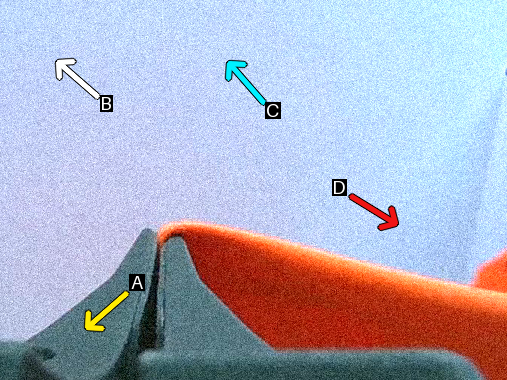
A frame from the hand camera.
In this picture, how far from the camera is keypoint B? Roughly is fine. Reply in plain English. It's roughly 0.68 m from the lens.
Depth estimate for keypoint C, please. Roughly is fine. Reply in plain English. It's 0.80 m away.
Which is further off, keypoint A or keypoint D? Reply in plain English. Keypoint D, by depth.
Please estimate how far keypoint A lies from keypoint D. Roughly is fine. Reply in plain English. Just about 0.96 m.
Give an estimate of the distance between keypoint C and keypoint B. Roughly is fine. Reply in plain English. roughly 0.24 m
